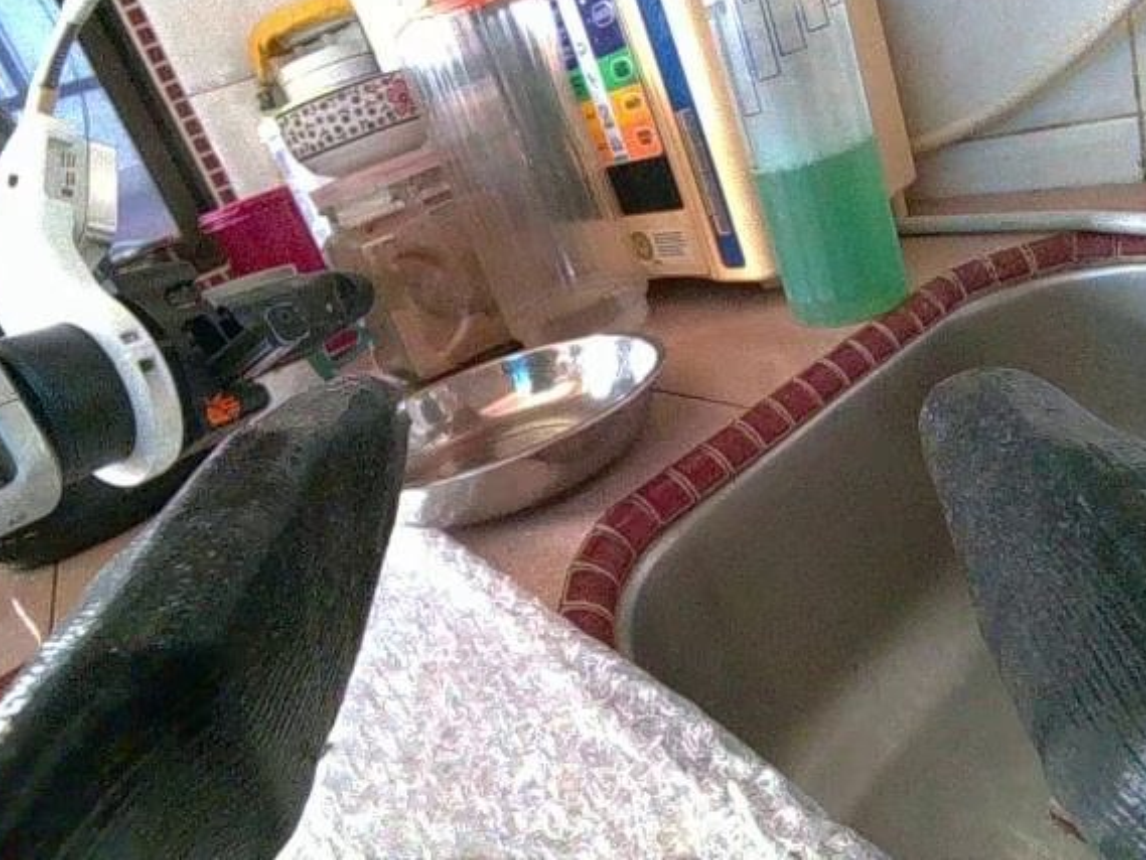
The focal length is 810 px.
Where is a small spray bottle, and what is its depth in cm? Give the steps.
Location: (778, 13)
Endpoints: (739, 120), (865, 92)
Apparent size = sqrt((865 - 739)^2 + (120 - 92)^2) = 129 px
Physical size ≈ 5.7 cm
Distance from the camera = focal length * physical size / apparent size = 810 * 5.7 / 129 = 35.8 cm
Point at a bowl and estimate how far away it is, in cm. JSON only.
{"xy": [518, 427], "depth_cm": 41.5}
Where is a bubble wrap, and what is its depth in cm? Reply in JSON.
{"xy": [496, 734], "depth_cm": 18.9}
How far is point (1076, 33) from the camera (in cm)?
42.0
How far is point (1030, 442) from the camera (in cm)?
7.8
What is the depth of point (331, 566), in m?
0.07
